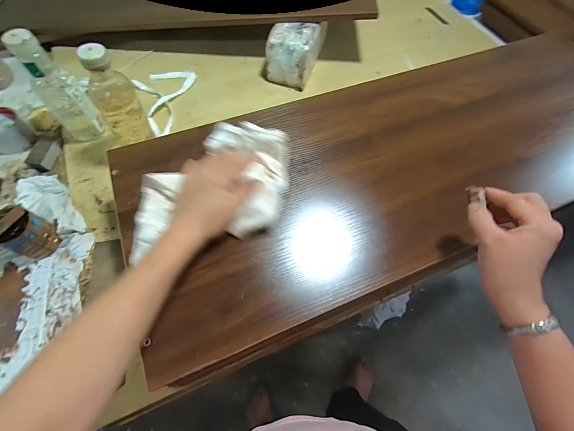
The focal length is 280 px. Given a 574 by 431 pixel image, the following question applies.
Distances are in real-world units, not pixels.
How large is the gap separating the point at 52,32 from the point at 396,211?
1.033 meters

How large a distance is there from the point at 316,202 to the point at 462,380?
4.260 ft

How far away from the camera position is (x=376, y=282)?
1.186 feet

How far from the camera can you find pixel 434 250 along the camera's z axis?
388 mm

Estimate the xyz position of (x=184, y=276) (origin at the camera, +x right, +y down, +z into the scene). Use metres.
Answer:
(-0.126, 0.075, 0.346)

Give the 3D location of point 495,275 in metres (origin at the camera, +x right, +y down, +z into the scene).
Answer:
(0.217, 0.062, 0.292)

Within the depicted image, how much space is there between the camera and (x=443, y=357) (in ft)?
4.227

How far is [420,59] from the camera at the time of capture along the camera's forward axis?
0.771m

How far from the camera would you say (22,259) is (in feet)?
1.629

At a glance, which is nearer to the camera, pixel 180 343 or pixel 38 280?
pixel 180 343

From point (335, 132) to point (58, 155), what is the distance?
57.4 cm

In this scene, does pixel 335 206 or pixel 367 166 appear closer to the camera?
pixel 335 206

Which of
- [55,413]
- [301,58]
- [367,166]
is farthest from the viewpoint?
[301,58]

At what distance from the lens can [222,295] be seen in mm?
345

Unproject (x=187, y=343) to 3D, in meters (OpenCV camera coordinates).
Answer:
(-0.114, 0.146, 0.320)

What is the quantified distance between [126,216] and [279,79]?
491 millimetres

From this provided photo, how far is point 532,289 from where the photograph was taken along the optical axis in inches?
10.90

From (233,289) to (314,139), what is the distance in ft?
0.902

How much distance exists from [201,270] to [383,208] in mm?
271

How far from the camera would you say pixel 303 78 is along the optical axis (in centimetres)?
67.5

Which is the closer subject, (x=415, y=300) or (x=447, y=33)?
(x=447, y=33)

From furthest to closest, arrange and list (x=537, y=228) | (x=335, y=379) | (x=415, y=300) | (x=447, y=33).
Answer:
1. (x=415, y=300)
2. (x=335, y=379)
3. (x=447, y=33)
4. (x=537, y=228)

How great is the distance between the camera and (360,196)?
0.425 meters
